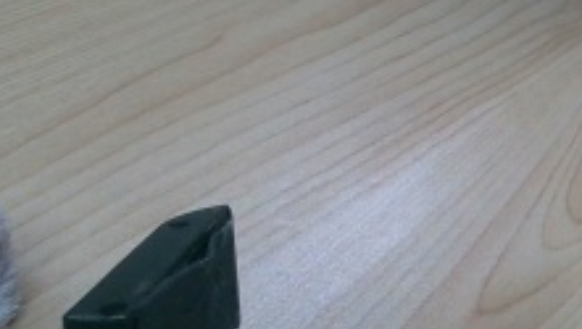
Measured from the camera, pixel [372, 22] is 0.218 m away.
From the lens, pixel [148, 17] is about 0.214 m away.
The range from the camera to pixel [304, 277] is 0.143 m.
